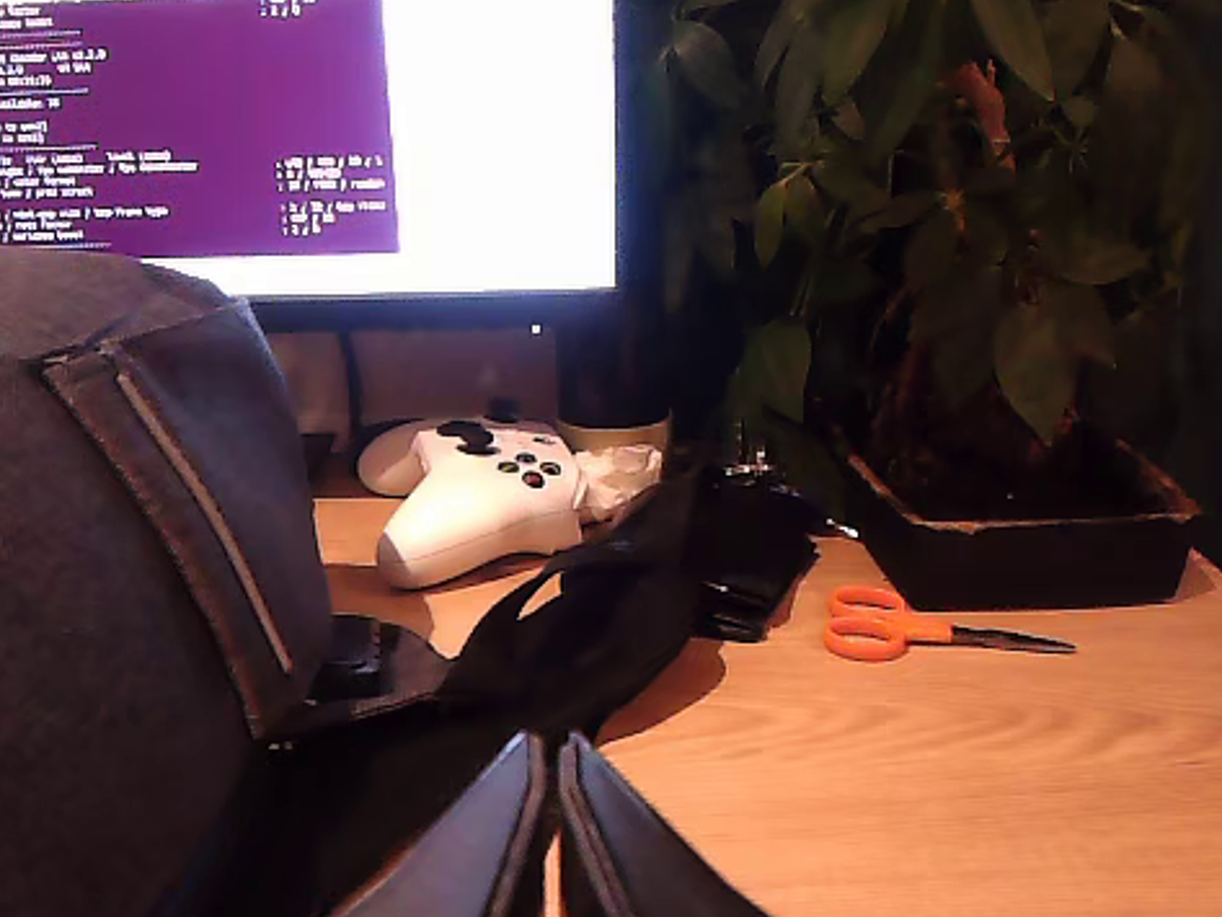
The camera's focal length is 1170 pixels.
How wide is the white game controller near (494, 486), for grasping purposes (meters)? Roughly 0.090 meters.
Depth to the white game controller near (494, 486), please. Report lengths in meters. That's 0.553 meters.
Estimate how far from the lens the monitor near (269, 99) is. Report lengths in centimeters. Depth: 54.3 centimeters.
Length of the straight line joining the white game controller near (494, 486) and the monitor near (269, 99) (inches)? About 8.2 inches.
